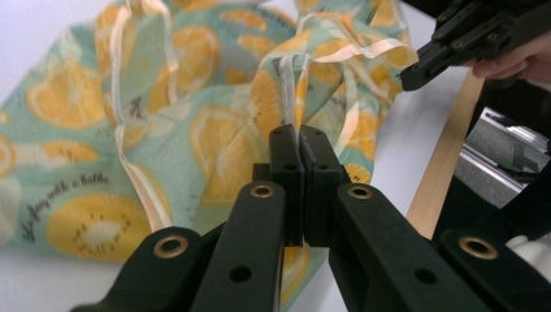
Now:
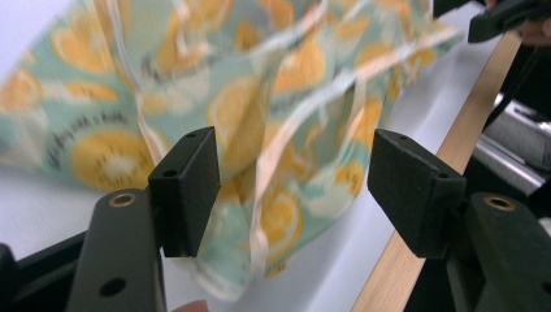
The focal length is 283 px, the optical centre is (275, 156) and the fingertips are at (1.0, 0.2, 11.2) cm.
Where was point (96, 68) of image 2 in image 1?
[76, 124]
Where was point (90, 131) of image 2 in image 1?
[68, 197]
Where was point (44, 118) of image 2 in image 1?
[17, 188]
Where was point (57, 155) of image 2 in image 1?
[31, 226]
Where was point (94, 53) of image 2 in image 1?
[72, 108]
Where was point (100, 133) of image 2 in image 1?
[79, 198]
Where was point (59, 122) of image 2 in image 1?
[33, 191]
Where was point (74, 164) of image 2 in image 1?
[51, 235]
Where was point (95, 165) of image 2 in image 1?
[74, 235]
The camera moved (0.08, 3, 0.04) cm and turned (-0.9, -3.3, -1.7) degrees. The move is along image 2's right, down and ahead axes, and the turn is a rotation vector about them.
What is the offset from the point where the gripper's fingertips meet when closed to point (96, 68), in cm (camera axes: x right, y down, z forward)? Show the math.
Match in image 1: (76, 124)
Lens distortion: small
Corrected for the turn = (76, 124) rotated by (0.9, 3.3, 1.7) degrees = (100, 115)
Parallax in y = 115 - 68 = 47 px
Pixels from centre = 115 - 156 = -41 px
Depth = (focal length * move down - pixels from centre * move ahead) / parallax = (283 * 3 - (-41) * 0.04) / 47 = (849 - (-1.64)) / 47 = 850.64 / 47 = 18.1 cm
Right of the camera ~ -11.6 cm
Down from the camera ~ -5.7 cm
Offset = (right, down, depth) - fingertips = (-11.6, -5.7, 18.1) - (1.0, 0.2, 11.2) = (-12.6, -5.9, 6.9) cm
Between the fingers? no
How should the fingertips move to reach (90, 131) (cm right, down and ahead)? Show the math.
Match in image 1: (68, 197)
Lens distortion: small
Corrected for the turn = (68, 197) rotated by (0.9, 3.3, 1.7) degrees = (91, 185)
Parallax in y = 185 - 131 = 54 px
Pixels from centre = 185 - 156 = 29 px
Depth = (focal length * move down - pixels from centre * move ahead) / parallax = (283 * 3 - 29 * 0.04) / 54 = (849 - 1.16) / 54 = 847.84 / 54 = 15.7 cm
Right of the camera = (x - centre x) * depth / focal length = (90 - 275) * 15.7 / 283 = -10.3 cm
Down from the camera = (y - centre y) * depth / focal length = (131 - 156) * 15.7 / 283 = -1.4 cm
Offset = (right, down, depth) - fingertips = (-10.3, -1.4, 15.7) - (1.0, 0.2, 11.2) = (-11.3, -1.6, 4.5) cm
Between the fingers? no
